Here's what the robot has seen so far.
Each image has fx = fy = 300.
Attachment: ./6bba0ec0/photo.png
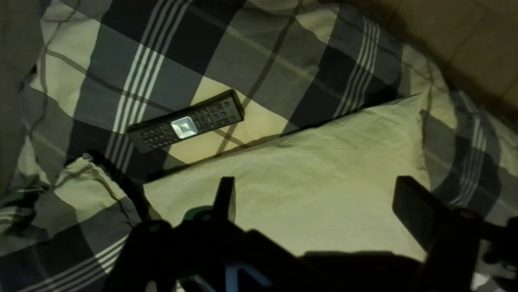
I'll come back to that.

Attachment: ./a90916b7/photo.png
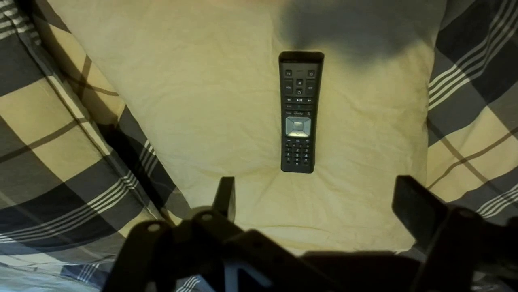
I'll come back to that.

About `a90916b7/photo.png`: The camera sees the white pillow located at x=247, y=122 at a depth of 16.4 inches.
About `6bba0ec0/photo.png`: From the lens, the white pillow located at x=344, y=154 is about 18.5 inches away.
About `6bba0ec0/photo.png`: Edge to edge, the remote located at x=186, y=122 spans 1.8 inches.
